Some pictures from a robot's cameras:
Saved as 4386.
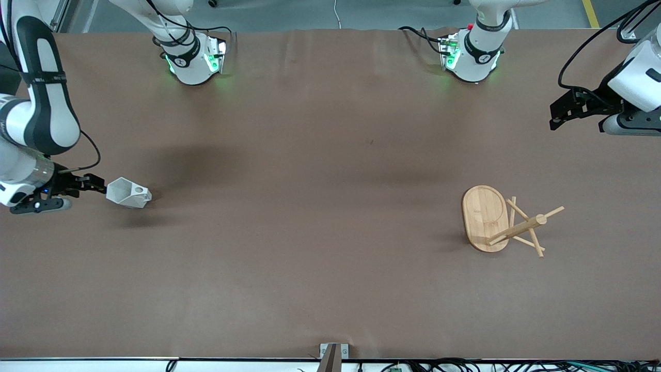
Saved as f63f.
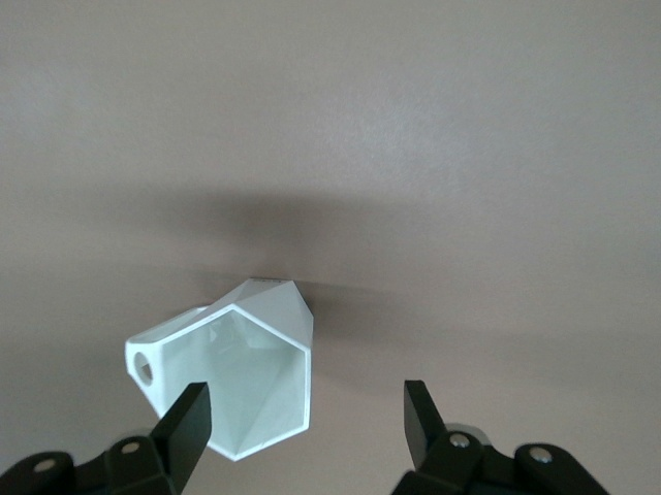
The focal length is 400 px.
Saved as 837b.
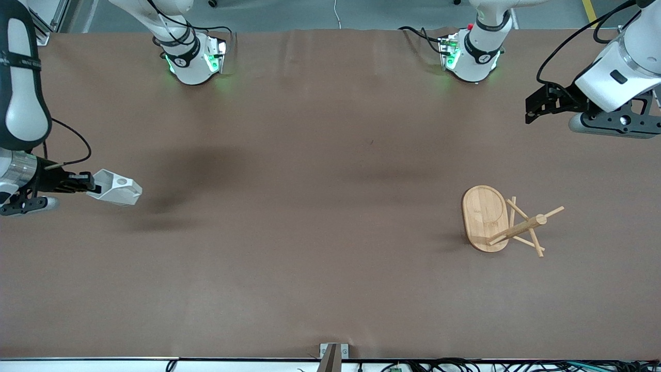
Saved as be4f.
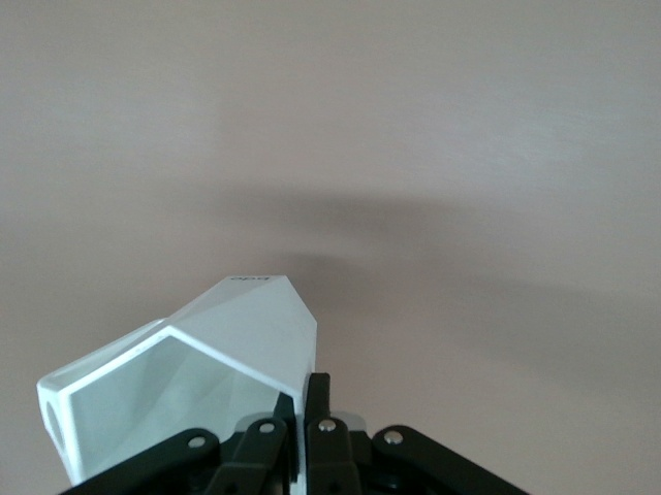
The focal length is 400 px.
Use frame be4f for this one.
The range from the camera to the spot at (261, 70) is 35.3cm.
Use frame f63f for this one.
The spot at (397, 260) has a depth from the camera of 28.7cm.
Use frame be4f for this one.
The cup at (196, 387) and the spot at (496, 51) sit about 30.8cm from each other.
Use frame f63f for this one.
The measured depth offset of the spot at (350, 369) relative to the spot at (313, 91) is 4.1cm.
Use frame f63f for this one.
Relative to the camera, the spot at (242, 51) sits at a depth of 26.2cm.
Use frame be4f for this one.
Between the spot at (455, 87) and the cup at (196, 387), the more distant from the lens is the spot at (455, 87).
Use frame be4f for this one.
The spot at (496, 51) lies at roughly 30.1cm from the camera.
